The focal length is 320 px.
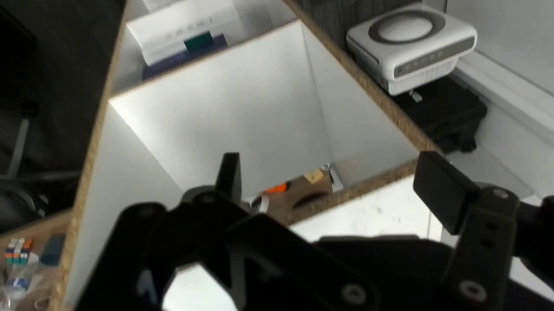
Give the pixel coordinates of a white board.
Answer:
(243, 103)

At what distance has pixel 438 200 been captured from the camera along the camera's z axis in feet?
0.447
